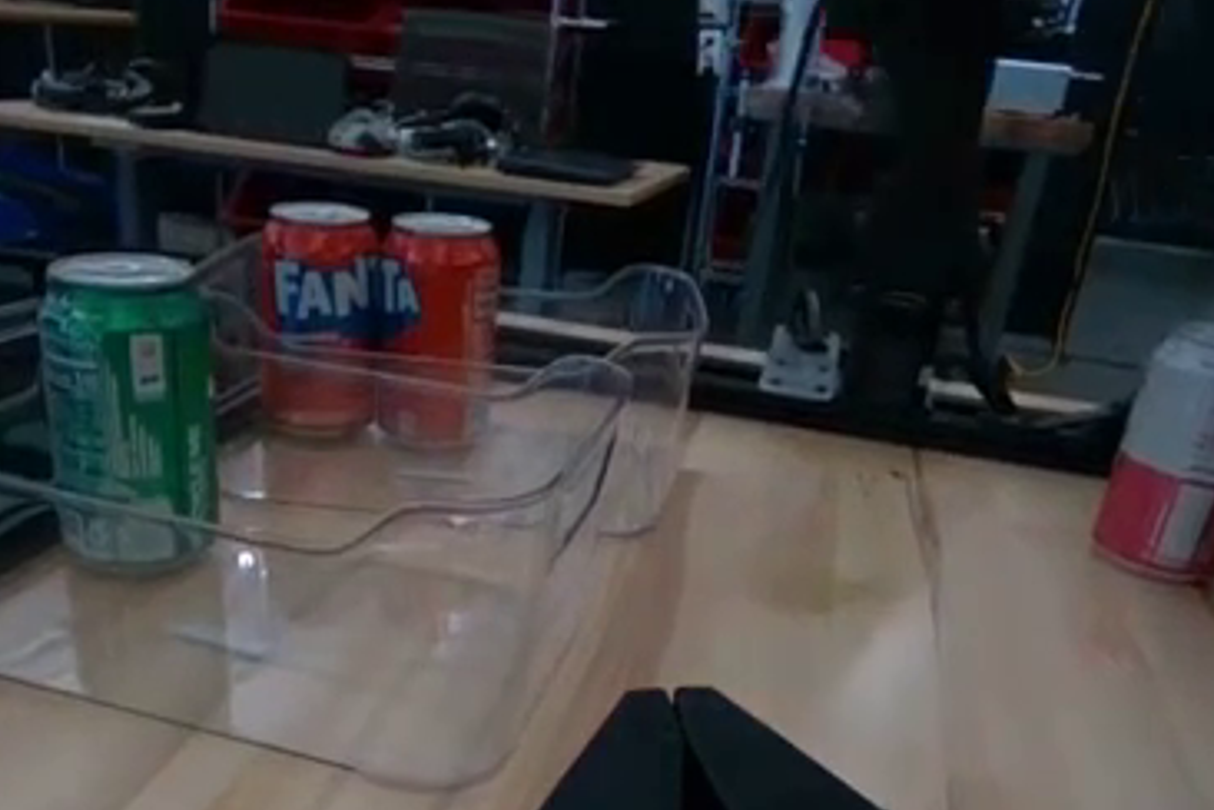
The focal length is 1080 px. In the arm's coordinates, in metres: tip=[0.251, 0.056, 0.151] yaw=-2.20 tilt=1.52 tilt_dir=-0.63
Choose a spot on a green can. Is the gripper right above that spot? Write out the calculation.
Green can: at (124, 396)
Spot straight below the gripper: below the picture
Gap right in the picture ≈ -0.176 m
Gap up in the picture ≈ 0.311 m
Picture right, in the arm's axes = (cos(yaw), sin(yaw)) = (cos(-2.20), sin(-2.20)) = (-0.589, -0.808)
Picture up, in the arm's axes = (-sin(yaw), cos(yaw)) = (0.808, -0.589)
Move = gap right · picture right + gap up · picture up = -0.176 · (-0.589, -0.808) + 0.311 · (0.808, -0.589) = (0.355, -0.041) m
Target = tip + move = (0.251, 0.056) + (0.355, -0.041) = (0.606, 0.015) m
Distance to move = √(0.355² + (-0.041)²) = 0.357 m
Lined up (within 0.02 m)? 0.357 ≥ 0.02, so no
